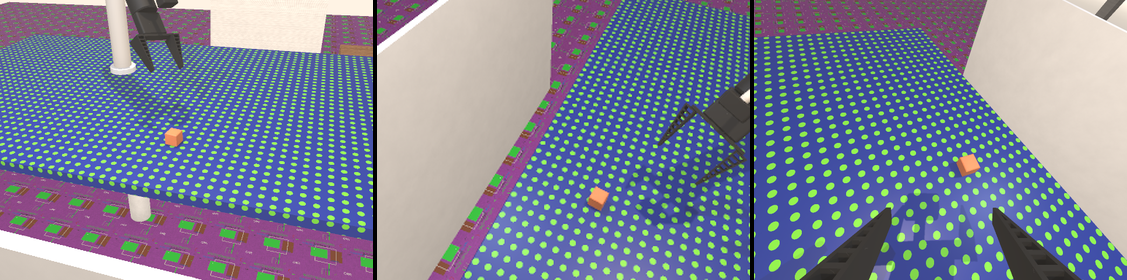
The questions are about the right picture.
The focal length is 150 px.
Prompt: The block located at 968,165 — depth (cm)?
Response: 28.3

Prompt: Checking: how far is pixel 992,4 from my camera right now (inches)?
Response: 26.0

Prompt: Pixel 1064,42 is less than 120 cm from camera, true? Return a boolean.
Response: true

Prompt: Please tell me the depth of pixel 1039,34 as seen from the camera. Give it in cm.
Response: 54.7

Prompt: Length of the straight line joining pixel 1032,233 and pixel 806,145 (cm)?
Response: 45.4

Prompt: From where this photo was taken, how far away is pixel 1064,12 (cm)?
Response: 46.9

